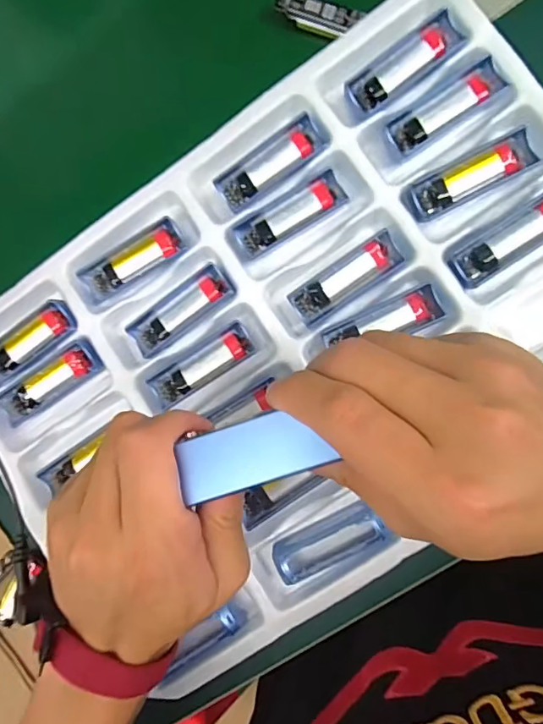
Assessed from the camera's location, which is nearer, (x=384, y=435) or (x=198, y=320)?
(x=384, y=435)

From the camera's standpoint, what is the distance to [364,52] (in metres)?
0.34

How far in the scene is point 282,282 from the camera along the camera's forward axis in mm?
357

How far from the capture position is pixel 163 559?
17.4 cm

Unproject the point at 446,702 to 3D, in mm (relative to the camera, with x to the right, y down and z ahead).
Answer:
(87, 169, 245)

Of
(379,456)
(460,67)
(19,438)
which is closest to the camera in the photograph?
(379,456)

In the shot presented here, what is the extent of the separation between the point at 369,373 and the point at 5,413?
1.016ft

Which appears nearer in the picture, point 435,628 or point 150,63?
point 435,628

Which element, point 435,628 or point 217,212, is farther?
point 217,212

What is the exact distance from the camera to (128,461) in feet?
0.59

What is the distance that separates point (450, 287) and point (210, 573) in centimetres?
23.2

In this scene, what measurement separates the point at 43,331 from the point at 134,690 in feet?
0.83

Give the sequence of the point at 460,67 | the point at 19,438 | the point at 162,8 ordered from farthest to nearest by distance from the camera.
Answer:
1. the point at 162,8
2. the point at 19,438
3. the point at 460,67

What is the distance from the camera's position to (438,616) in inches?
12.83

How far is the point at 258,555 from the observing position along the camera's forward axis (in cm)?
35.3

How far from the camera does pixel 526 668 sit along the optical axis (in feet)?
0.80

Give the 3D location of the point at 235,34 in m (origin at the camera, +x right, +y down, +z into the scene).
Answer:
(-0.070, -0.638, 0.962)

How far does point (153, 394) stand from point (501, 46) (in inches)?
12.78

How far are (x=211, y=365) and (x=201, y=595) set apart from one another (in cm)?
18.2

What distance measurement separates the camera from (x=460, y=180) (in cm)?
32.6

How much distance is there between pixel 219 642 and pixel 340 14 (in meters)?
0.45

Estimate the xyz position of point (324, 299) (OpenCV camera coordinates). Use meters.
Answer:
(0.037, -0.043, 0.342)

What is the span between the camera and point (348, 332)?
0.34 m
